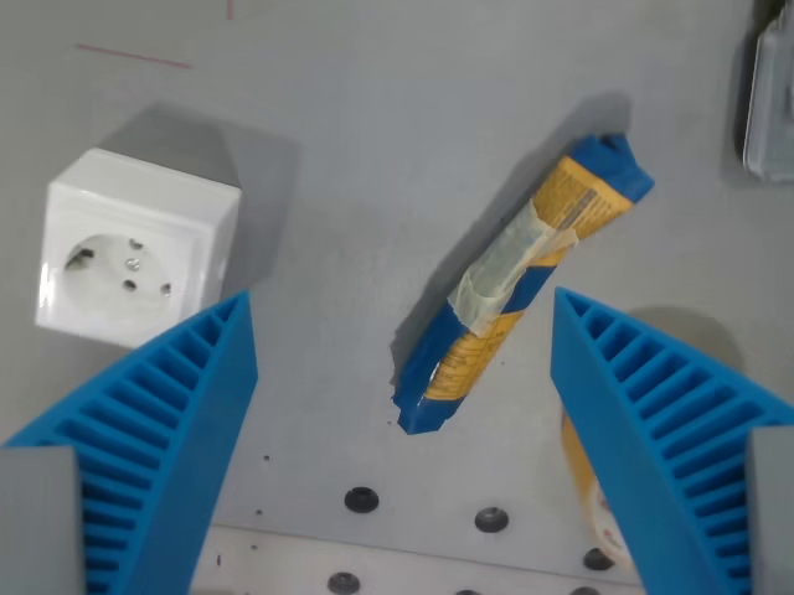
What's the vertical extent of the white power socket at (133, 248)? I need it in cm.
It stands 5.1 cm high.
